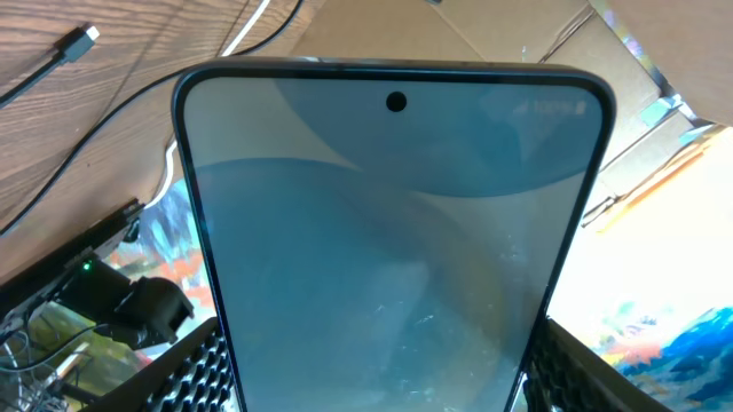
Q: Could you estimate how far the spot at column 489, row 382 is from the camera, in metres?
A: Around 0.094 meters.
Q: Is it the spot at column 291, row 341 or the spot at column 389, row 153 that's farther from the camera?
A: The spot at column 291, row 341.
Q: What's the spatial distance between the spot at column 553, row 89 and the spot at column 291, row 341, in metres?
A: Around 0.075 meters.
